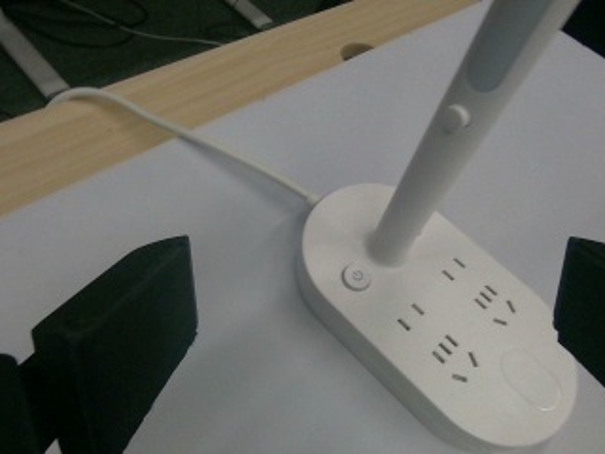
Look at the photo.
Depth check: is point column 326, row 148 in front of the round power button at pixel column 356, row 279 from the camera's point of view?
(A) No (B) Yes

A

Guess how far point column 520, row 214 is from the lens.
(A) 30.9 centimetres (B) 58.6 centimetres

A

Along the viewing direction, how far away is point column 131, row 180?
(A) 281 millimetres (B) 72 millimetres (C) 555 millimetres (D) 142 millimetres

A

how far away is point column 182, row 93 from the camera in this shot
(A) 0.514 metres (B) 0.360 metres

B

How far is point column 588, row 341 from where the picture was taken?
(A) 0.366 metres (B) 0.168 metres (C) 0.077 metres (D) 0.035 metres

C

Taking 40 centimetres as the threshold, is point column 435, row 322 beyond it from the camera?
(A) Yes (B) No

B

